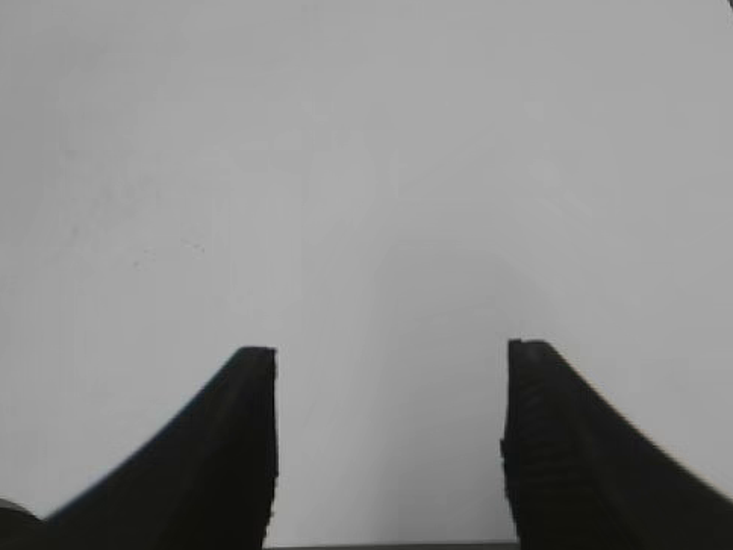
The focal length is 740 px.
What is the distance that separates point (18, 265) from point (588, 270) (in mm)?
309

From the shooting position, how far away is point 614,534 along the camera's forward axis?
7.1 cm

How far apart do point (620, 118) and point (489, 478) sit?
9.91 inches

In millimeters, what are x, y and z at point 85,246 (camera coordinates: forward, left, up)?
(419, 154, 16)

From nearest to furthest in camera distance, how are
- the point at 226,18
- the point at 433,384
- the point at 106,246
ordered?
the point at 433,384 → the point at 106,246 → the point at 226,18

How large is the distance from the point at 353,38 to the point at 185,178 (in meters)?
0.160

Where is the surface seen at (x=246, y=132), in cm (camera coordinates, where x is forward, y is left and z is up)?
(46.6, 7.5, 8.9)

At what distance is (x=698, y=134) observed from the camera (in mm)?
457

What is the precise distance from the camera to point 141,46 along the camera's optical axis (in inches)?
20.14

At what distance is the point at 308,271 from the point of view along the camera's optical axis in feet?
1.335

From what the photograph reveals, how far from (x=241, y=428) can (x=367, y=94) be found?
1.348 ft

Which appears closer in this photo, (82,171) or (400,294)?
(400,294)

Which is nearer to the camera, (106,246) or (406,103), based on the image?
(106,246)

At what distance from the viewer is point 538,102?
1.561 feet

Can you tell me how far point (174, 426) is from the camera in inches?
3.67

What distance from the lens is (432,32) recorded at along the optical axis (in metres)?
0.515

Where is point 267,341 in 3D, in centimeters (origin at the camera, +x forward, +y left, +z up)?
(38.4, 5.0, -3.4)

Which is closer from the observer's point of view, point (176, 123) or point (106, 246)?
point (106, 246)

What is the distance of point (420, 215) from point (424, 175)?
3.2 centimetres

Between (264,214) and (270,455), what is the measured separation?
0.325 m

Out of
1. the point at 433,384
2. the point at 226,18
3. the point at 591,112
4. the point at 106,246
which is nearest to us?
the point at 433,384

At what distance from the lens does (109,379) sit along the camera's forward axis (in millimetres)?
374

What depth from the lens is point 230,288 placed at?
40.2cm
